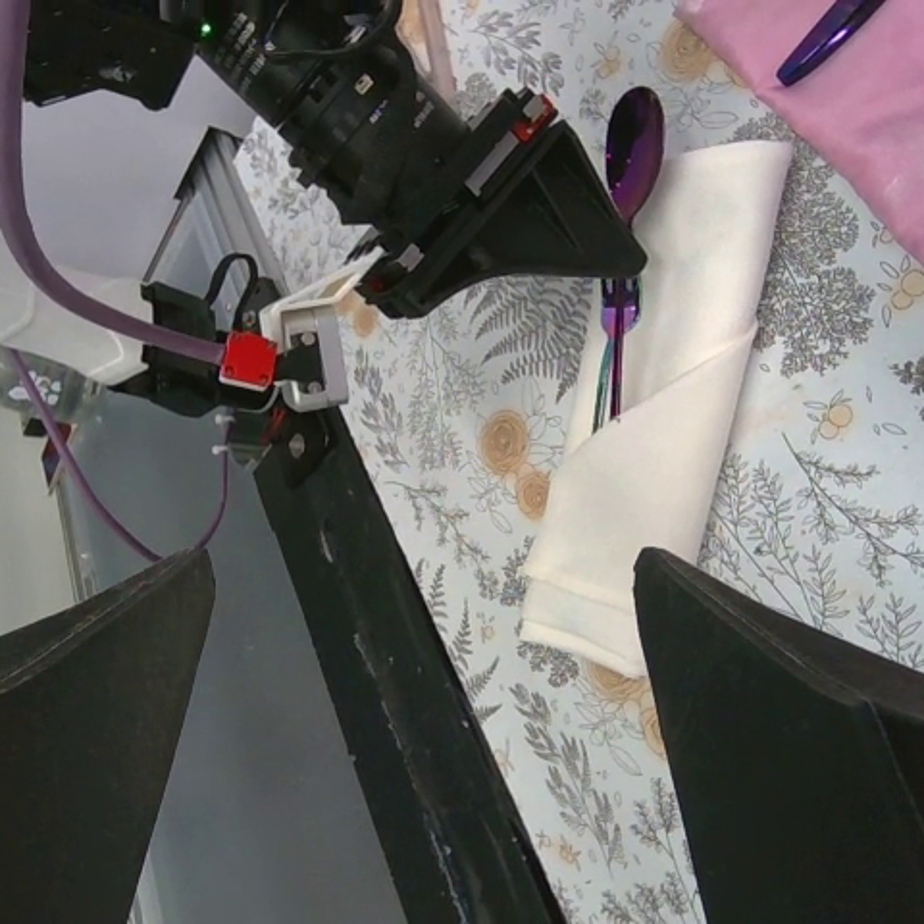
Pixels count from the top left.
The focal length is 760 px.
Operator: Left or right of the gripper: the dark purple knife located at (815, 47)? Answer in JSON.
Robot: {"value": "right"}
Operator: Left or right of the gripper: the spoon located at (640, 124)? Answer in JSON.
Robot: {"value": "right"}
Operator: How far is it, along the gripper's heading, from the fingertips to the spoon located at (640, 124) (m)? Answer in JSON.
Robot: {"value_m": 0.26}
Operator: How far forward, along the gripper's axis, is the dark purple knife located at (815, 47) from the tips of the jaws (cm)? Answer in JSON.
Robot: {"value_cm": 28}
